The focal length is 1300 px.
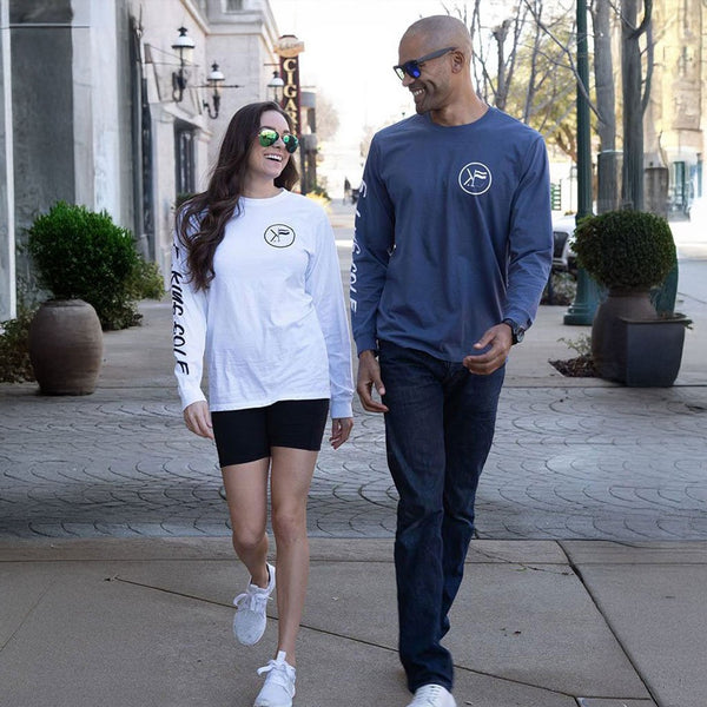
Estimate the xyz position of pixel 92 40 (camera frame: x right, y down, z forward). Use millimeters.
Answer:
(-3342, -4005, 16594)

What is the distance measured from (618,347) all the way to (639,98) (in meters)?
3.20

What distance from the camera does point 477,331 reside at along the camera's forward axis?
3945mm

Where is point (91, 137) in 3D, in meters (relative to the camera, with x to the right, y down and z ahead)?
(-3.33, -2.74, 16.45)

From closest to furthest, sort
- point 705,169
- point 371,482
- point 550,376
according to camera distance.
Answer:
point 371,482 → point 550,376 → point 705,169

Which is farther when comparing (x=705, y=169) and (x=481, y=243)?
(x=705, y=169)

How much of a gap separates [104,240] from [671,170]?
49.8m

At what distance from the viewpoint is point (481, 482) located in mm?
7309

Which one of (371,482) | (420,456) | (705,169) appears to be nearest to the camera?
(420,456)

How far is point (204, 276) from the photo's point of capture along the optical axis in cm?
398

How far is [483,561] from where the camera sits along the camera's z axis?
18.3 feet

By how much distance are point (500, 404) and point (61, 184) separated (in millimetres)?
8312

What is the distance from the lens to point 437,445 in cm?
394

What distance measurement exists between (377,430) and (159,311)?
9626 mm

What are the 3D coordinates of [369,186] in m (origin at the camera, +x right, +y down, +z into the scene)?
(0.05, -0.52, 4.07)

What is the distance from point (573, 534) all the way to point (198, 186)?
26286 millimetres

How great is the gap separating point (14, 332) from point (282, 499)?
26.2ft

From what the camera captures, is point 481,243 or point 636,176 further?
point 636,176

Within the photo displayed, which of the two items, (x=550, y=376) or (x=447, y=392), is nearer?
(x=447, y=392)

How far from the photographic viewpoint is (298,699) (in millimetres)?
4066

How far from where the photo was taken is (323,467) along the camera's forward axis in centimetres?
776

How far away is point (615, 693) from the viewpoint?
4.10 metres

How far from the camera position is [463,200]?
387 cm
